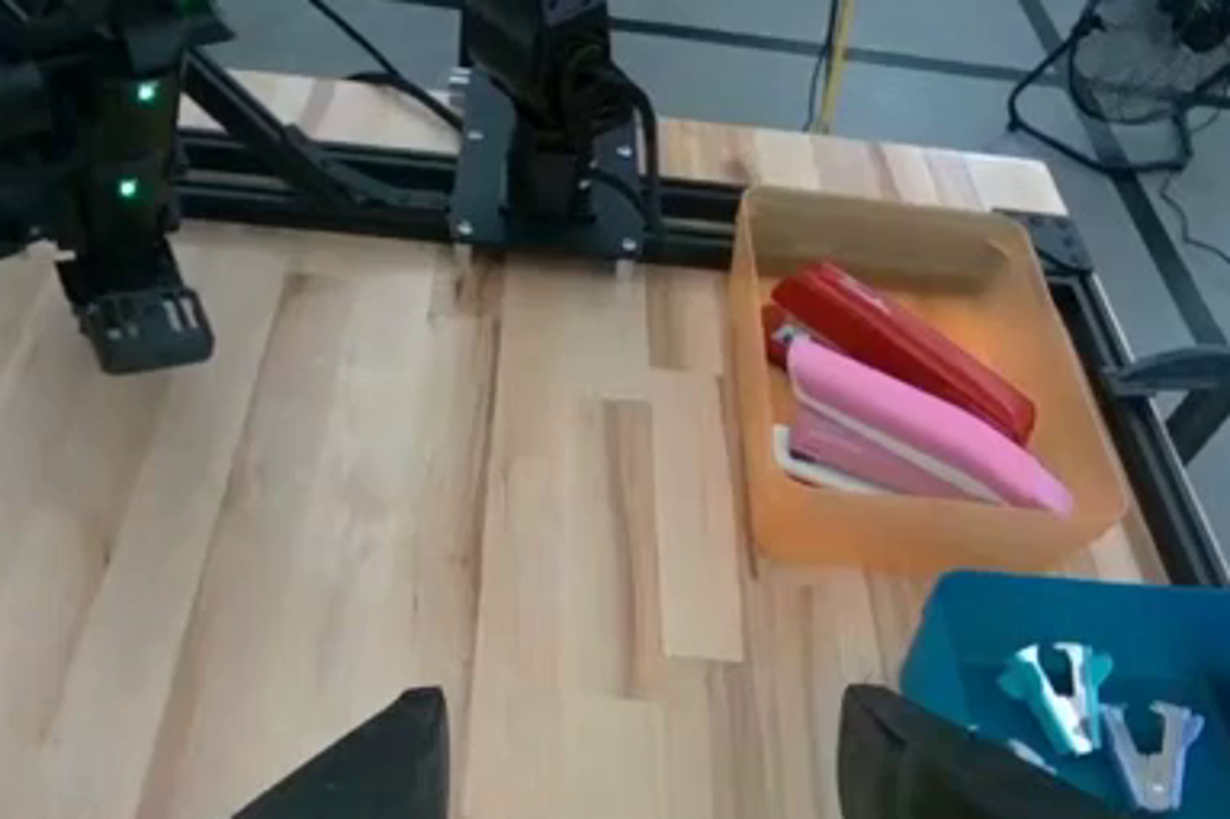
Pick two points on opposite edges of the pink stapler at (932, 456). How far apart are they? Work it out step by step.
Actual size ≈ 15.1 cm
Endpoints: (793, 391), (1055, 513)
Apparent size = √((1055 − 793)² + (513 − 391)²) = 289 px
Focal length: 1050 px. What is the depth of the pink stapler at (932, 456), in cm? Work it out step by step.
Distance = focal length × actual size / apparent size = 1050 × 15.1 / 289 = 54.9 cm
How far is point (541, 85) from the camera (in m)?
0.604
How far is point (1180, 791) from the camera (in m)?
0.494
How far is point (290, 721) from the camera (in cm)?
47.7
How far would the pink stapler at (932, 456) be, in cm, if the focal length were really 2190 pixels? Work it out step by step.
Distance = focal length × actual size / apparent size = 2190 × 15.1 / 289 = 114.4 cm
